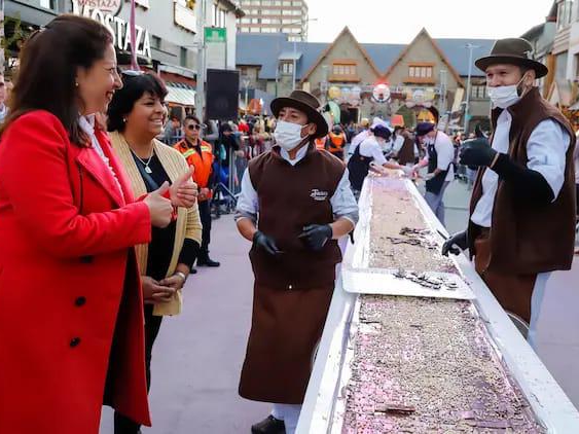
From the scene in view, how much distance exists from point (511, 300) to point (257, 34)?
70283 millimetres

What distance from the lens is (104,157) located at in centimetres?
218

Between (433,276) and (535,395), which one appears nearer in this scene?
(535,395)

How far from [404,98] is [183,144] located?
5139 cm

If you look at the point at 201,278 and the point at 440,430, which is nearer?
the point at 440,430

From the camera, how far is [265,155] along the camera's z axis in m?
3.66

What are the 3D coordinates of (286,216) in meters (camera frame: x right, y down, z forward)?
(-0.02, 0.00, 3.41)

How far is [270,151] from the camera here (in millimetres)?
3628

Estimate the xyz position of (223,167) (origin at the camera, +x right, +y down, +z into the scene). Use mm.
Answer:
(-1289, -979, 12121)

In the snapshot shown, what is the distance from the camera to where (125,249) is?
7.02 feet

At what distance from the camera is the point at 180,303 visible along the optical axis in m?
3.04

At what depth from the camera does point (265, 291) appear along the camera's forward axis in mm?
3472

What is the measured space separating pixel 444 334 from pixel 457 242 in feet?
4.32

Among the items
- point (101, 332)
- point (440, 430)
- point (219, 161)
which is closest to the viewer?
point (440, 430)

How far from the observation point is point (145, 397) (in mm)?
2327

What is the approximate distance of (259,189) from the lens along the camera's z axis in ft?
11.5

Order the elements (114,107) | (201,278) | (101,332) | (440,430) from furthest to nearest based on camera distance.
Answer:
(201,278) > (114,107) > (101,332) > (440,430)

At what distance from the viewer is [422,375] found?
2.01m

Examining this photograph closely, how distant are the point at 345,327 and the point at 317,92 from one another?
62.5 m

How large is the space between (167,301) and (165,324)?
8.89 ft

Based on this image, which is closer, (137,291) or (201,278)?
(137,291)

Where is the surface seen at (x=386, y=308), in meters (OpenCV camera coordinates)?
(0.42, 0.39, 2.63)

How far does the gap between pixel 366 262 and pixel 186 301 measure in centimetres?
323
